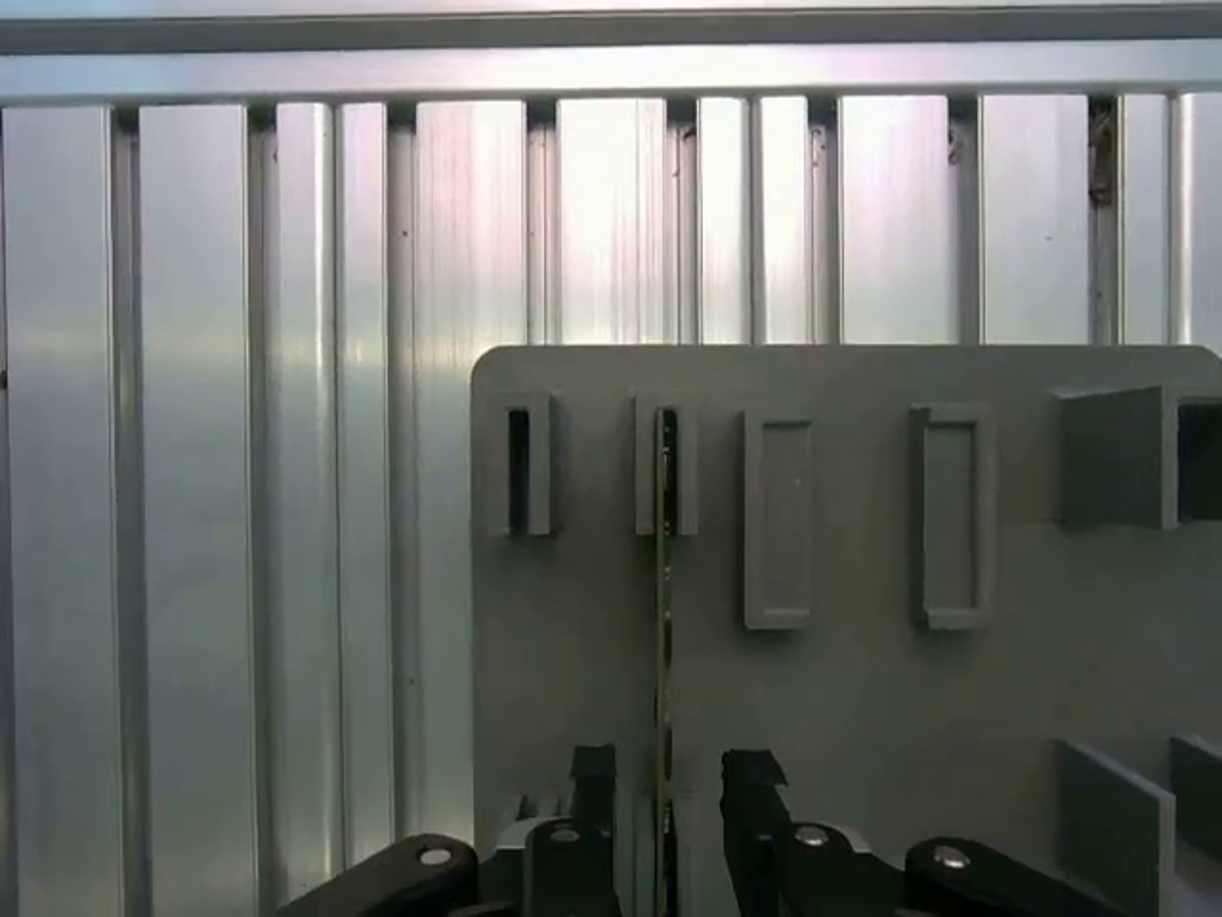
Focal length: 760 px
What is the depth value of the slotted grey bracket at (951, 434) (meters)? That's 0.198 m.
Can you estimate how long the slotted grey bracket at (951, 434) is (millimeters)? Somewhere around 59 mm.
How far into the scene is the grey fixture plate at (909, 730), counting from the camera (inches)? I'd estimate 8.2 in.
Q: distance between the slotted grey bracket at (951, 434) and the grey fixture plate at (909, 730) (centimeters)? About 8.2 cm apart.
